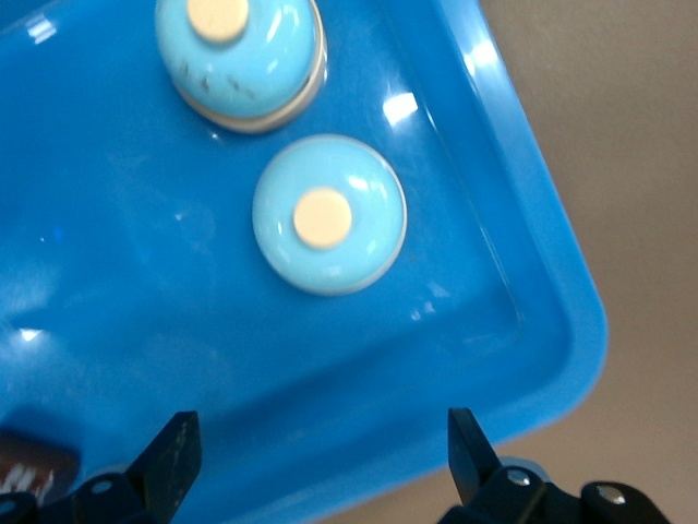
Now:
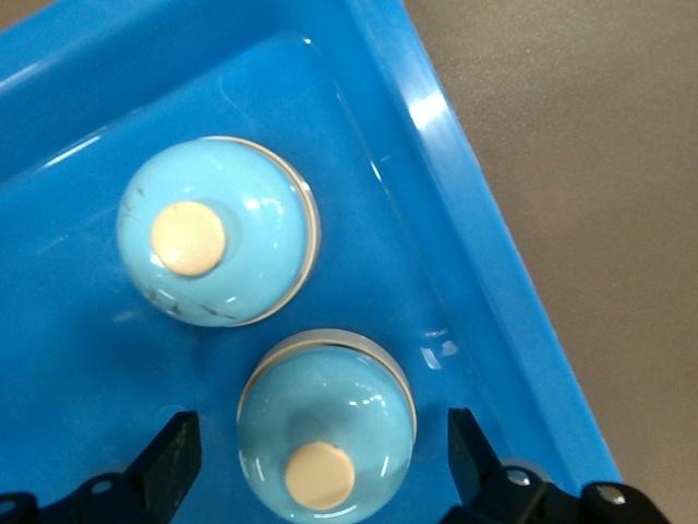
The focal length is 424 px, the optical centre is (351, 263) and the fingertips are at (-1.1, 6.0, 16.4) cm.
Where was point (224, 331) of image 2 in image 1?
[241, 138]
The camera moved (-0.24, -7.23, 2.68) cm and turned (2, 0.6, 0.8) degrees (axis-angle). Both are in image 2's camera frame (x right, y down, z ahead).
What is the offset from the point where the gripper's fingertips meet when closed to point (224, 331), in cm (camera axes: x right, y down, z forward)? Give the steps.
Same point in image 1: (241, 138)
Lens distortion: small
Corrected for the turn = (241, 138) rotated by (-2, -0.6, -0.8) degrees = (236, 155)
Disparity in y = 155 - 331 = -176 px
Pixels from centre = 155 - 263 = -108 px
Depth = (focal length * move down - pixels from centre * move ahead) / disparity = (424 * (-7.23) - (-108) * 2.68) / (-176) = (-3065.52 - (-289.44)) / (-176) = -2776.08 / (-176) = 15.8 cm
Right of the camera = (x - centre x) * depth / focal length = (224 - 351) * 15.8 / 424 = -4.7 cm
Down from the camera = (y - centre y) * depth / focal length = (331 - 263) * 15.8 / 424 = 2.5 cm
From the fingertips = (right, down, depth) - fingertips = (-4.7, 2.5, 15.8) - (-1.1, 6.0, 16.4) = (-3.6, -3.5, -0.6) cm
Between the fingers? no
